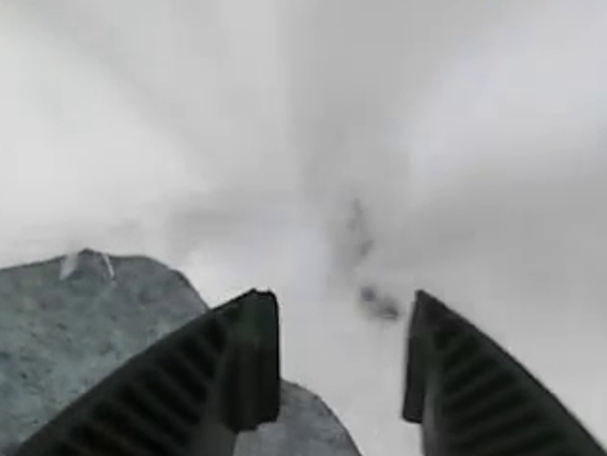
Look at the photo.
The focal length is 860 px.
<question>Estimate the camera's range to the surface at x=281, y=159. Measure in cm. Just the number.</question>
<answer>14</answer>
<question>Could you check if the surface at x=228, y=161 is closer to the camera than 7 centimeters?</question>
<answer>No.</answer>
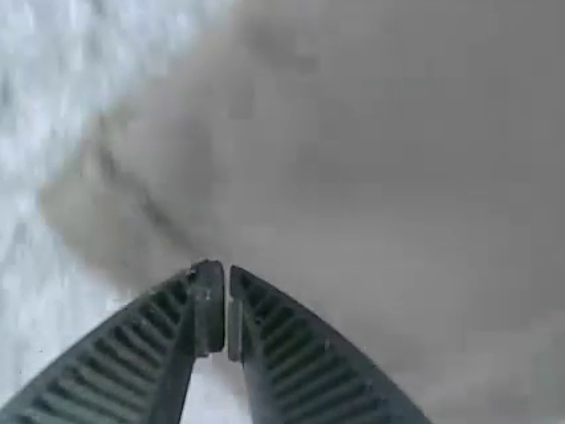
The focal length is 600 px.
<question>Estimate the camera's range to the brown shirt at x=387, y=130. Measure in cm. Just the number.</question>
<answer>16</answer>
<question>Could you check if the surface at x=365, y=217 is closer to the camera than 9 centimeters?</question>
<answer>No.</answer>
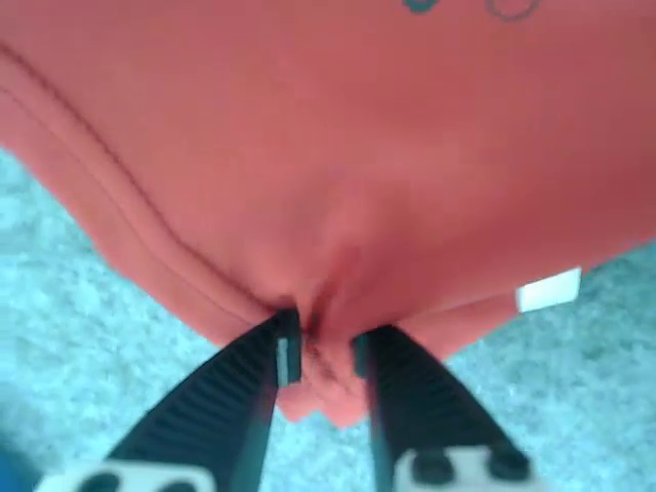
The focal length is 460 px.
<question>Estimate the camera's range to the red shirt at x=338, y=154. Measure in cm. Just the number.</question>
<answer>11</answer>
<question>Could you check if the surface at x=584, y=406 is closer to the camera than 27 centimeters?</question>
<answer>Yes.</answer>
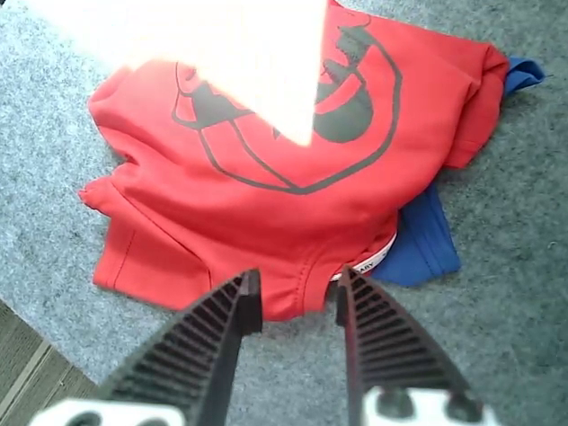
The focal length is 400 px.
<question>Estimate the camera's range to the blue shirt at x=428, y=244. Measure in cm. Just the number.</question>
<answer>25</answer>
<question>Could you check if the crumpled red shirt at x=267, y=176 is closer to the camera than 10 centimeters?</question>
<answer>No.</answer>
